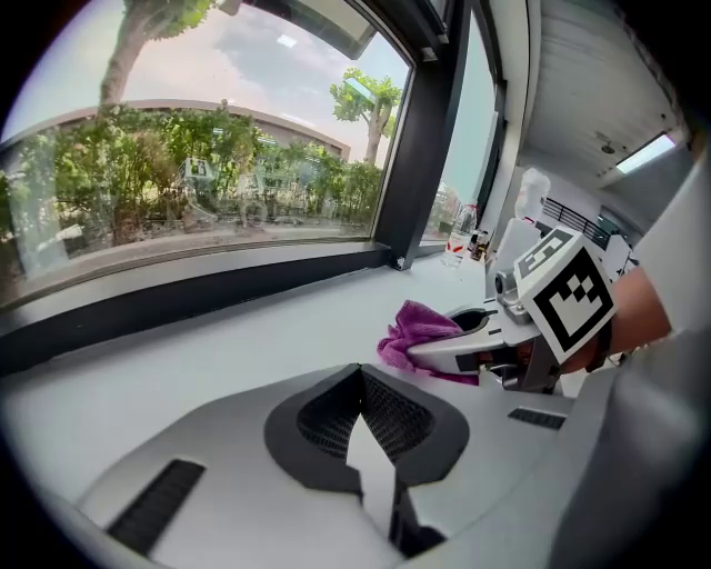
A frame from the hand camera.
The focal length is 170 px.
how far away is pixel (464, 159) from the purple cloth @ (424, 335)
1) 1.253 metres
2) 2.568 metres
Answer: 1
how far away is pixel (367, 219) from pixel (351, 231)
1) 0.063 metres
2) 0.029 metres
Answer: 1
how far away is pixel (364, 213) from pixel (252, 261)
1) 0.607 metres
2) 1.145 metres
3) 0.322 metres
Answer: 3
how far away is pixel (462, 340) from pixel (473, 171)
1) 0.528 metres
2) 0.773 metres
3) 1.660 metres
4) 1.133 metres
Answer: 3
